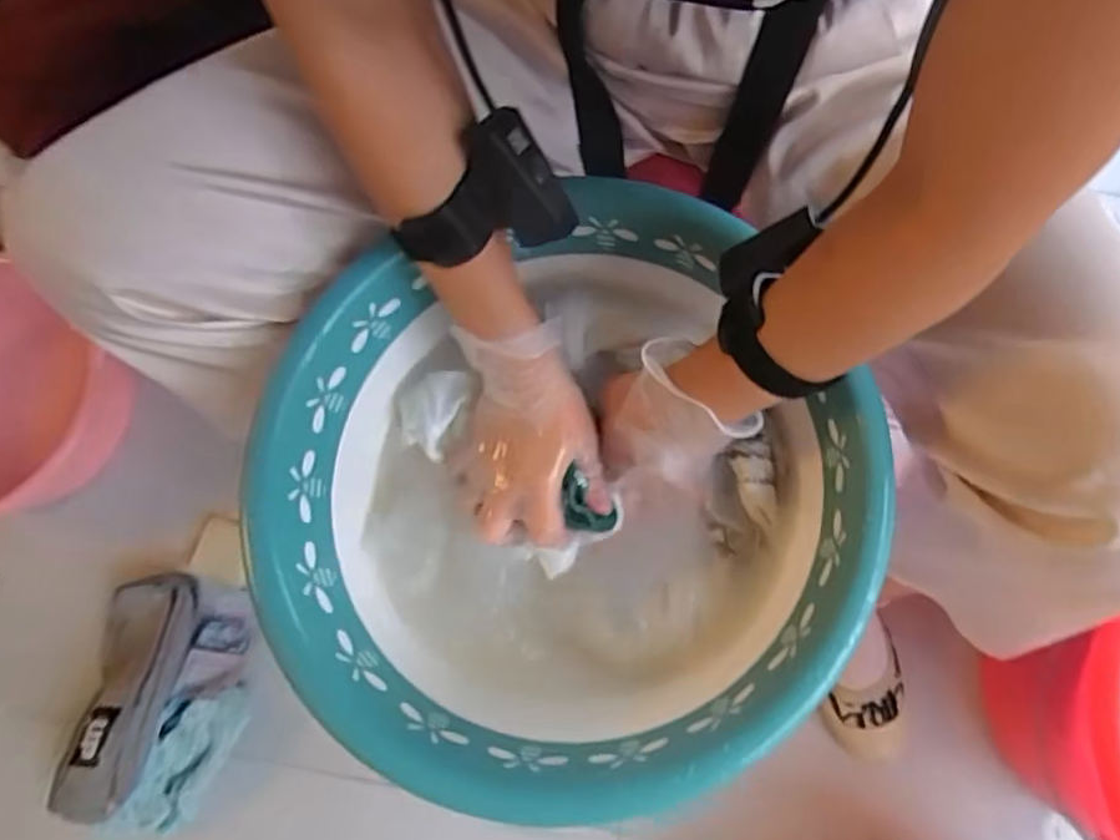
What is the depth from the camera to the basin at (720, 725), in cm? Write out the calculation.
Edges: (240, 501), (889, 501)
Actual size across the view ~ 41.6 cm
Apparent size = 889 - 240 = 649 px
Focal length ~ 710 px
Distance from the camera = focal length * actual size / apparent size = 710 * 41.6 / 649 = 45.5 cm
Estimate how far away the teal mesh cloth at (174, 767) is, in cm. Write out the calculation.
Edges: (243, 682), (103, 829)
Actual size across the view ~ 20.2 cm
Apparent size = sqrt((243 - 103)**2 + (829 - 682)**2) = 203 px
Distance from the camera = focal length * actual size / apparent size = 710 * 20.2 / 203 = 70.7 cm
